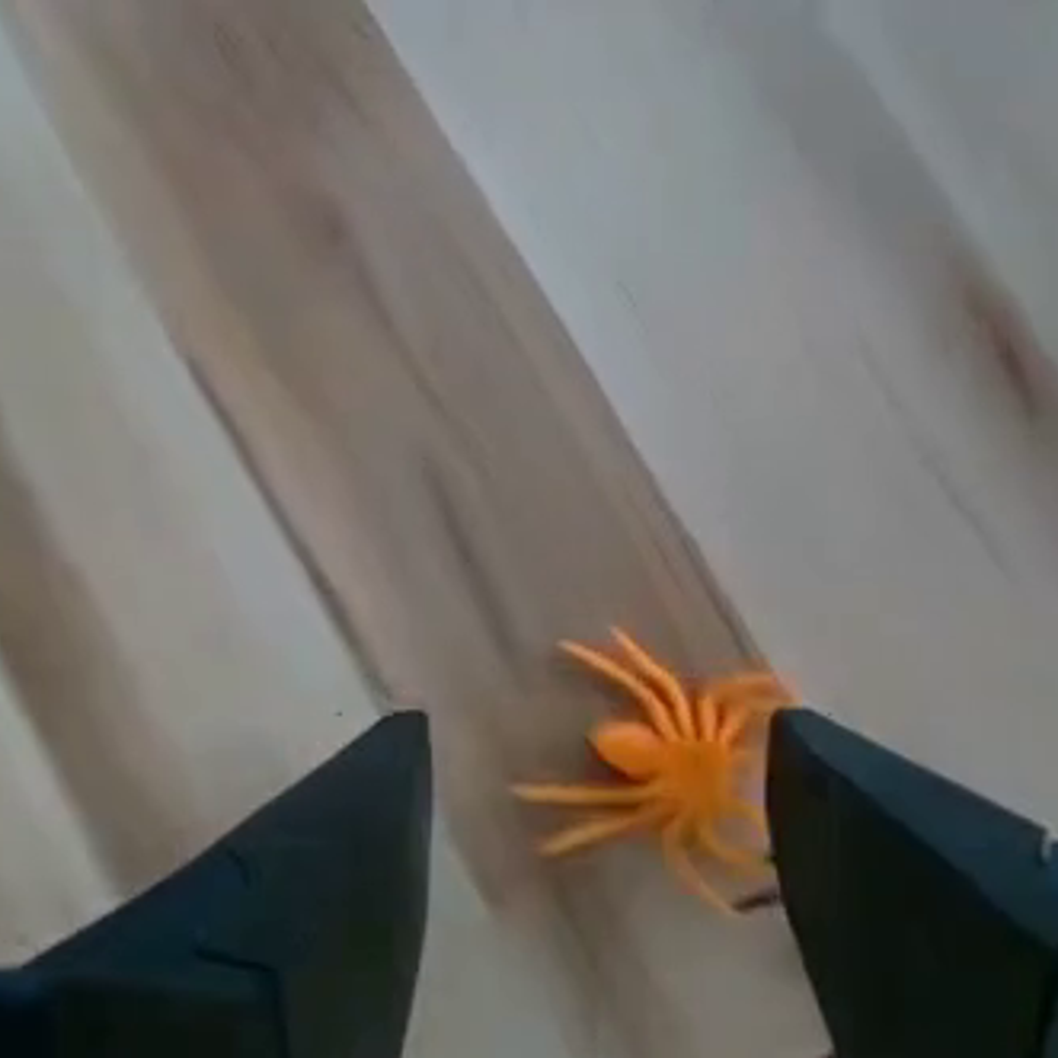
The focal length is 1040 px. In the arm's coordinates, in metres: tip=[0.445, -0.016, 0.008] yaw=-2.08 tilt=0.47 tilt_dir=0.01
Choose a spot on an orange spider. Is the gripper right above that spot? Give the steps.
Orange spider: at (663, 778)
Where the gripper would land: (632, 740)
Gap right in the picture ≈ 0.003 m
Gap up in the picture ≈ -0.004 m
Picture right, in the arm's axes = (cos(yaw), sin(yaw)) = (cos(-2.08), sin(-2.08)) = (-0.487, -0.873)
Picture up, in the arm's axes = (-sin(yaw), cos(yaw)) = (0.873, -0.487)
Move = gap right × picture right + gap up × picture up = 0.003 × (-0.487, -0.873) + (-0.004) × (0.873, -0.487) = (-0.005, -0.001) m
Goal = tip + move = (0.445, -0.016) + (-0.005, -0.001) = (0.440, -0.017) m
Distance to move = √((-0.005)² + (-0.001)²) = 0.005 m
Lined up (within 0.02 m)? 0.005 < 0.02, so yes
